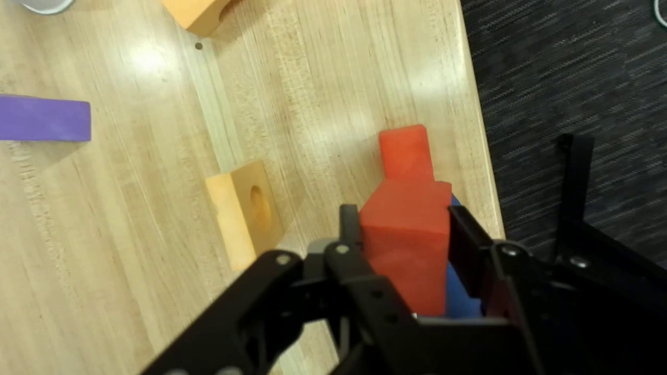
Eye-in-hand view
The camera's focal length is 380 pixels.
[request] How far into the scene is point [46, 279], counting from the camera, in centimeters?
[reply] 41.2
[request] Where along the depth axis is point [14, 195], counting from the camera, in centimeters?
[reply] 39.7
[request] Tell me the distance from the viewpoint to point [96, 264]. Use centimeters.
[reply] 40.0
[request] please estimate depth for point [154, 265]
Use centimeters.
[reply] 39.1
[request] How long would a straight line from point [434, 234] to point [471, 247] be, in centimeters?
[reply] 1.5
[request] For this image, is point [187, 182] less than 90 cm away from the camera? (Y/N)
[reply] Y
